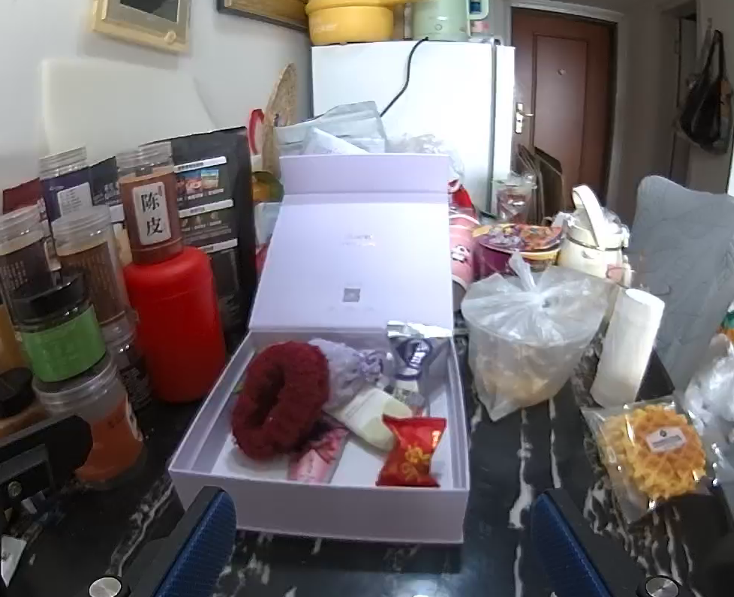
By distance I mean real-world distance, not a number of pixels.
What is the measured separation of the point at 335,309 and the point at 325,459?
6.95 inches

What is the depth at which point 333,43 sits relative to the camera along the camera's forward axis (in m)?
1.063

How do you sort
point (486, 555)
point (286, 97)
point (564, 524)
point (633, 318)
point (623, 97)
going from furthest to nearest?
point (623, 97)
point (286, 97)
point (633, 318)
point (486, 555)
point (564, 524)

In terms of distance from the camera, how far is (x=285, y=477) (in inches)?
14.51

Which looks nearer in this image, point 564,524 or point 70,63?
point 564,524

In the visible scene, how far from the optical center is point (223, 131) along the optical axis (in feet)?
1.707

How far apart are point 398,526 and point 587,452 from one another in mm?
206

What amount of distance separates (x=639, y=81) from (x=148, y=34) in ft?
11.516

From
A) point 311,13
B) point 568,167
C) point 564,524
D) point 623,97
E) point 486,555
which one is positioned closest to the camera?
point 564,524

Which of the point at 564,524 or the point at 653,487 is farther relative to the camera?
the point at 653,487

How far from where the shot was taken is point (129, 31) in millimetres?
540

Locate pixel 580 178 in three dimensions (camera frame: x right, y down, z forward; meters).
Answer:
(1.850, -1.111, 3.685)

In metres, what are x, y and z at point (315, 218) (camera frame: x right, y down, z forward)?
(-0.067, -0.105, 0.596)

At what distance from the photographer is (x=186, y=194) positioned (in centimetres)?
51.5

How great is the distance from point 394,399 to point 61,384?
0.296 m

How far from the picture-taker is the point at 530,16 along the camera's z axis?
127.54 inches

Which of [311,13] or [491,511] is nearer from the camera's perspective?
[491,511]

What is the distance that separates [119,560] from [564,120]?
4.145 metres

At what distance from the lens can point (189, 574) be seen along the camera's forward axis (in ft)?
0.270

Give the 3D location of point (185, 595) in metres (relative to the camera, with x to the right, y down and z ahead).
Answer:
(-0.040, 0.061, 0.078)

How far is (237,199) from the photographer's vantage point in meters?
0.541

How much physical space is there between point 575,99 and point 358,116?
3.527m

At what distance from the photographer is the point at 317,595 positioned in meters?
0.267
